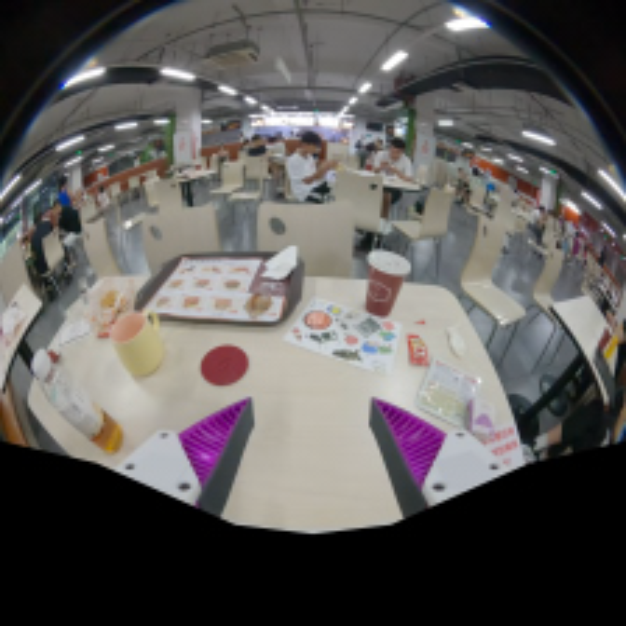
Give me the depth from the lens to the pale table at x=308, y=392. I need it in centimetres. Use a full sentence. Relative to the camera, the pale table at x=308, y=392 sits at a depth of 38.4cm.
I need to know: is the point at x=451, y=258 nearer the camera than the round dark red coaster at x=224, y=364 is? No
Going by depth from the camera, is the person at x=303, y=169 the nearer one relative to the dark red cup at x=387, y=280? No
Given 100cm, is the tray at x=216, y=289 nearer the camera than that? Yes
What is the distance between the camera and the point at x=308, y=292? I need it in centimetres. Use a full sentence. The point at x=308, y=292 has a depth from the camera of 59.7cm.
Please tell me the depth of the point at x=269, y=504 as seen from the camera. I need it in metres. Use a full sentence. From the viewpoint of this photo, the point at x=269, y=504 is 0.239m away.
